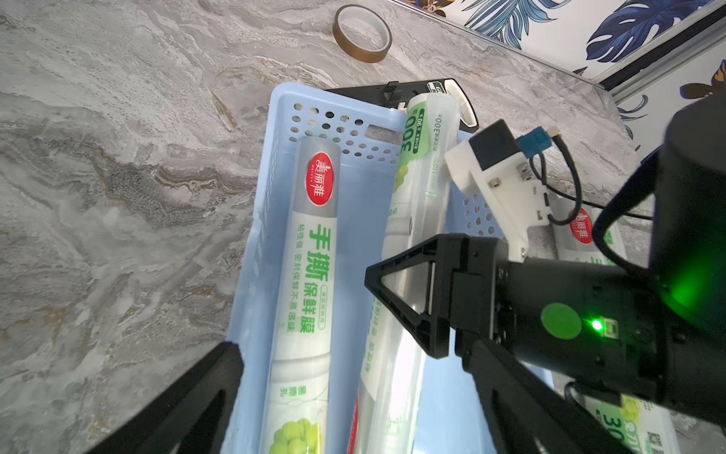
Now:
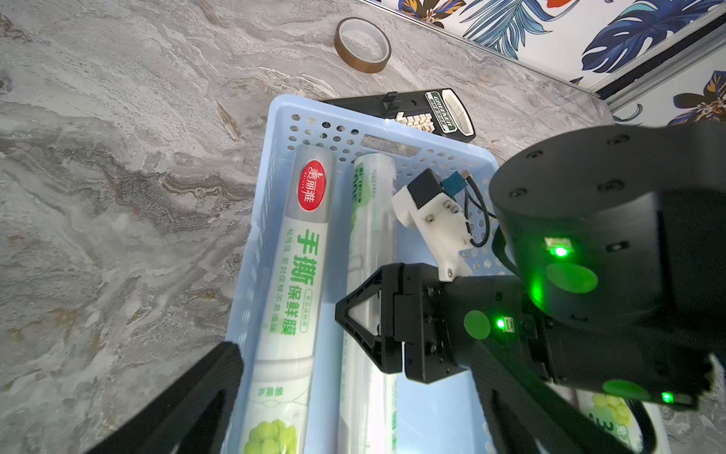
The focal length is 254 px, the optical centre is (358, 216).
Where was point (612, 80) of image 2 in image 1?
[616, 69]
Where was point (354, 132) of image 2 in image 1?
[358, 122]
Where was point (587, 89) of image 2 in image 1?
[590, 80]
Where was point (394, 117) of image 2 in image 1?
[396, 107]
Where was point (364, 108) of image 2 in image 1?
[366, 98]
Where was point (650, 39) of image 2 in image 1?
[657, 26]
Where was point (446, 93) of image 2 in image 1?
[448, 83]
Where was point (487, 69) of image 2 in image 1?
[490, 59]
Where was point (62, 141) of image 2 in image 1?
[49, 132]
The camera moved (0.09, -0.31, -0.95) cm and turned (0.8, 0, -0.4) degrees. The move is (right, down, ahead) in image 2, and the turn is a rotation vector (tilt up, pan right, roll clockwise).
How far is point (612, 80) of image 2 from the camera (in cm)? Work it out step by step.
Same point in image 1: (616, 69)
Lens distortion: small, but non-square pixels can throw off triangulation
Depth ≈ 67.0 cm
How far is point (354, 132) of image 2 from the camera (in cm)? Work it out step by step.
Same point in image 1: (358, 122)
Lens distortion: small
Corrected for the turn = (358, 122) rotated by (-0.8, 0, 0.4) degrees = (359, 126)
Parallax in y = 126 − 132 = -6 px, too small to triangulate
Depth ≈ 25.9 cm
